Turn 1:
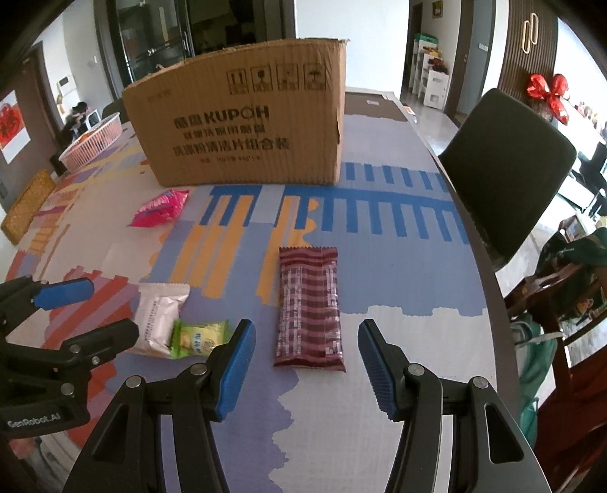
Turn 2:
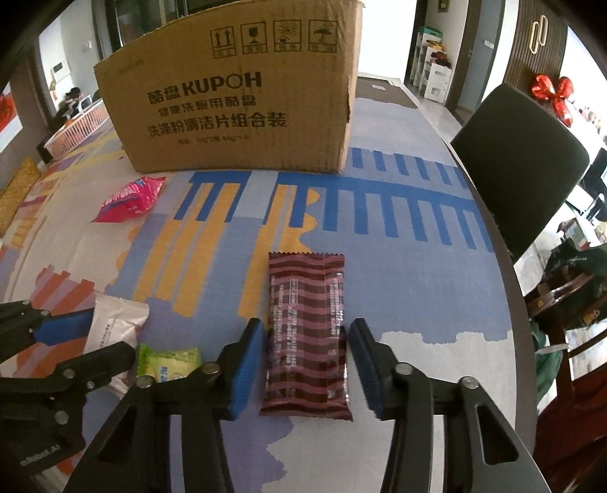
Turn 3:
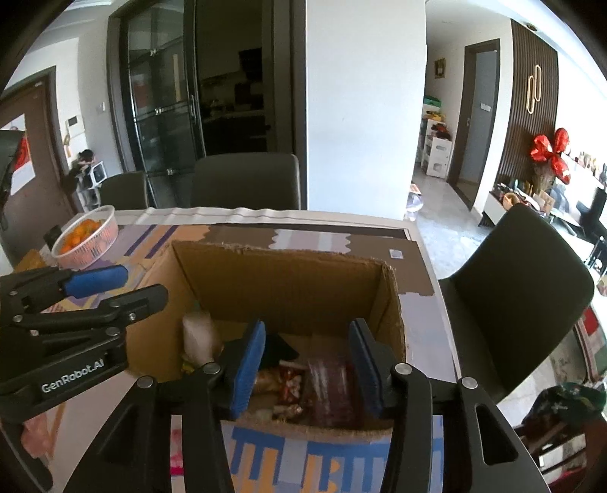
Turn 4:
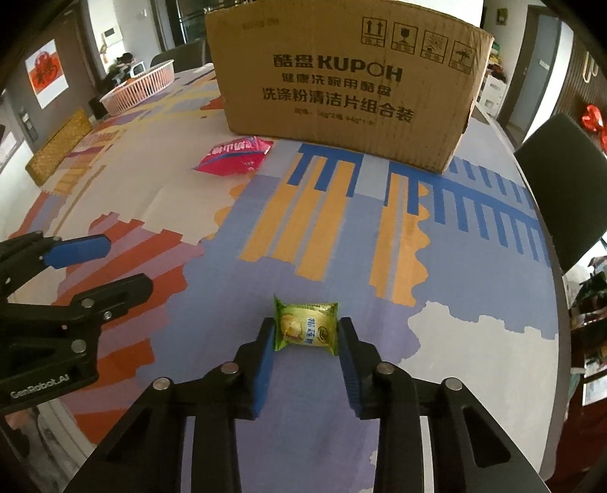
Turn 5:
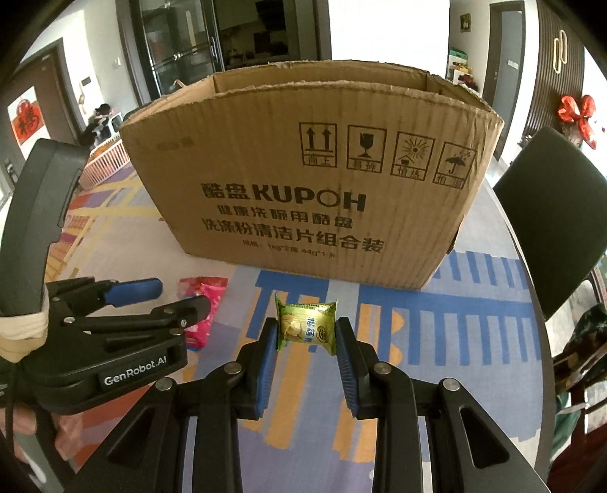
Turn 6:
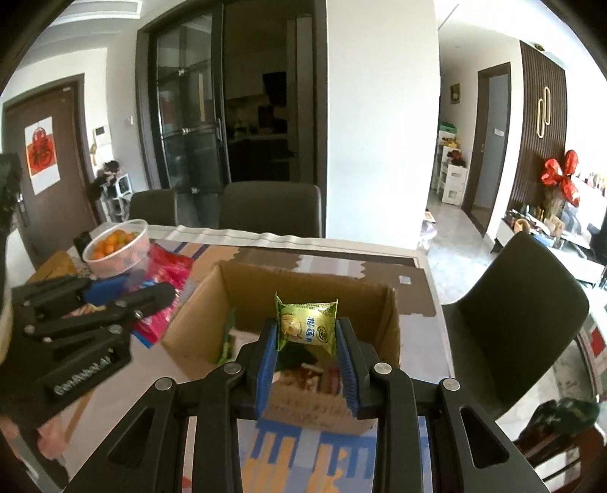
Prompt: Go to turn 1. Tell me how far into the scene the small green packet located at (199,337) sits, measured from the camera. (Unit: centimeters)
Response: 14.0 cm

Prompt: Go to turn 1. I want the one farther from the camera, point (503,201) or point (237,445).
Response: Point (503,201)

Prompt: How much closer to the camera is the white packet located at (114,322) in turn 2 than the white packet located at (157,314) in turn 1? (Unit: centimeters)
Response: 3.9 cm

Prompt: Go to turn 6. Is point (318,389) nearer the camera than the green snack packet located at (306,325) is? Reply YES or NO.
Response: NO

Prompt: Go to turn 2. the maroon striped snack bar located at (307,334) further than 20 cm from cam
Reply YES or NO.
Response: NO

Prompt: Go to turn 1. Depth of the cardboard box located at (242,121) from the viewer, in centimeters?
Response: 17.9 cm

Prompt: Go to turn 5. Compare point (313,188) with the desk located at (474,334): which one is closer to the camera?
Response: Point (313,188)

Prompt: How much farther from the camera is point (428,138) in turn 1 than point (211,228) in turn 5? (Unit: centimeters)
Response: 165.8 cm

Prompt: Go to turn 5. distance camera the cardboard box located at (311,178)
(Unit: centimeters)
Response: 11.4 cm

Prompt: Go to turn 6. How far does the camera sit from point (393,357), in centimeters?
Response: 19.7 cm

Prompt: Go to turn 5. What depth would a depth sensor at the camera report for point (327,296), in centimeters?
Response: 18.7 cm

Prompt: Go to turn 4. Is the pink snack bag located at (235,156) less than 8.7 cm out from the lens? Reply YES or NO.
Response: NO

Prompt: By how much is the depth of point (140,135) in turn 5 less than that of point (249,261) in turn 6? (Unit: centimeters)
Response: 46.6 cm

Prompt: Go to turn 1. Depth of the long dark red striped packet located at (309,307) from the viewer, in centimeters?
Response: 15.7 cm

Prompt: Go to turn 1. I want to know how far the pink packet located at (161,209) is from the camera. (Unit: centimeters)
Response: 18.6 cm

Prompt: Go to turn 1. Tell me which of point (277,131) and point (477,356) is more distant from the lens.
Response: Point (277,131)

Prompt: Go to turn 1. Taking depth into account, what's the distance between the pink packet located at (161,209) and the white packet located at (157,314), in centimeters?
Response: 10.3 cm

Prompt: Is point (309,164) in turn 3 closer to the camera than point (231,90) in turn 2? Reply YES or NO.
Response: NO

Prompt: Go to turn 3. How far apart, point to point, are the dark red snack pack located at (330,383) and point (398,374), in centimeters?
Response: 20.0 cm

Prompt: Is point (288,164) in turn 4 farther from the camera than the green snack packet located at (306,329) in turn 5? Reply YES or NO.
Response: YES

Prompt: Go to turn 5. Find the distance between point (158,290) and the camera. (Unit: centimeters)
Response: 16.7 cm

